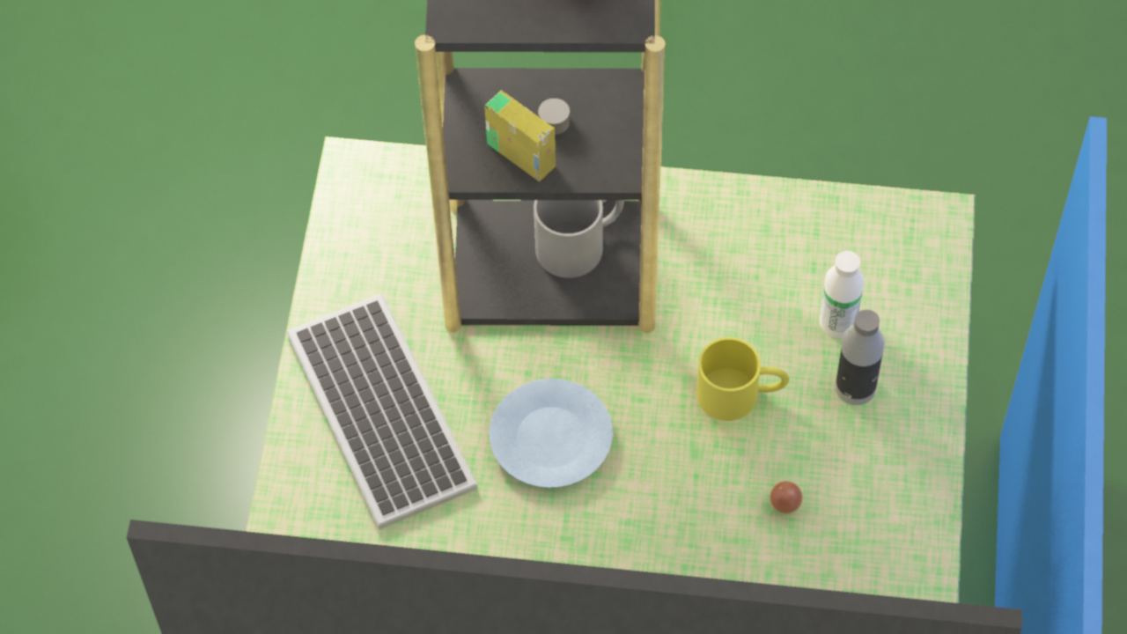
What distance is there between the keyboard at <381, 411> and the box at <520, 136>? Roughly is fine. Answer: 0.4 metres
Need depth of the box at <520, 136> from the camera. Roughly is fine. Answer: 2.9 metres
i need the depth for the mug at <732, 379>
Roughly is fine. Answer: 3.2 metres
